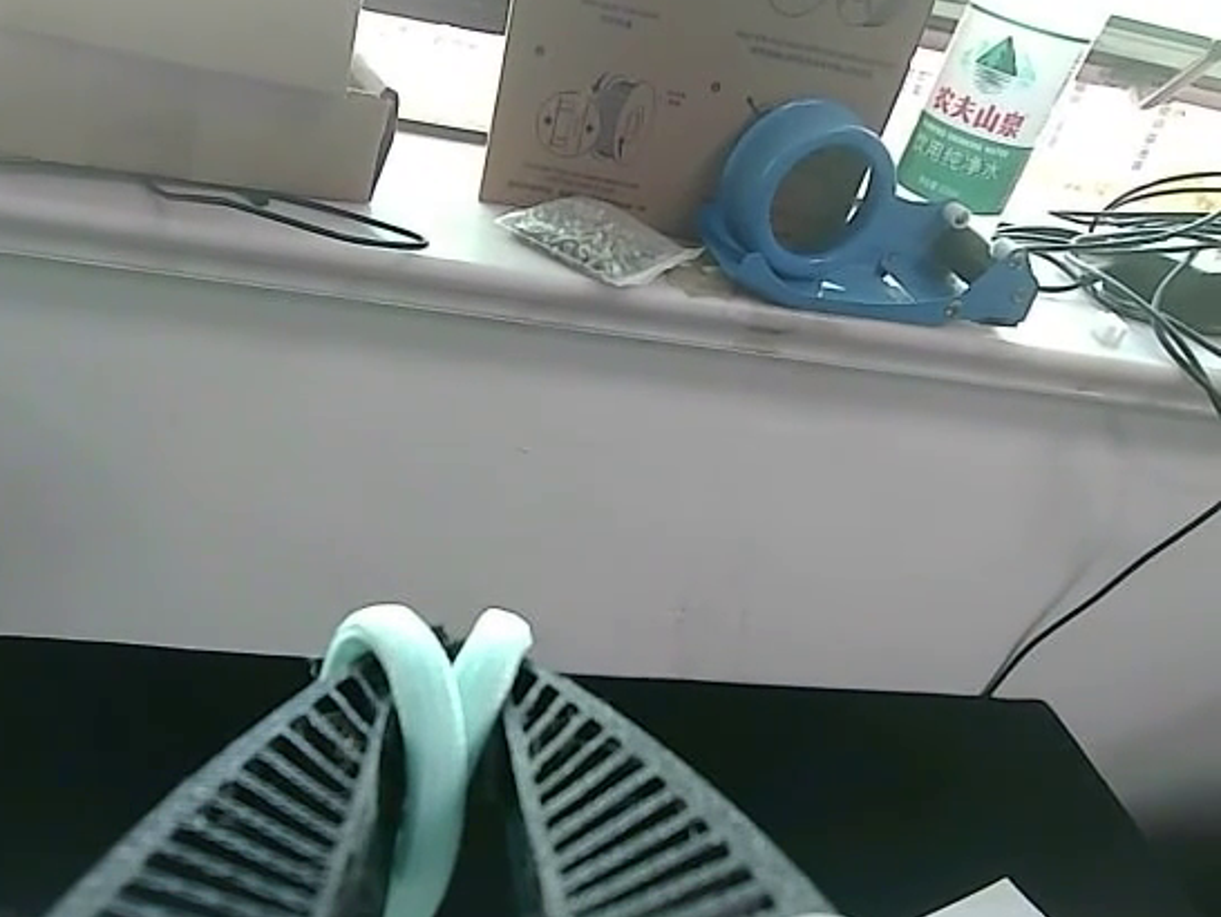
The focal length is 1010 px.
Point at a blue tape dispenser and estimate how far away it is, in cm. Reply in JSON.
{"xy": [911, 260], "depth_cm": 52.7}
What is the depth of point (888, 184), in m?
0.50
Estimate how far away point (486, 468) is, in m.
0.52
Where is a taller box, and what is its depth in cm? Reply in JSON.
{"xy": [278, 25], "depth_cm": 40.8}
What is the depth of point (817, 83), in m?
0.49
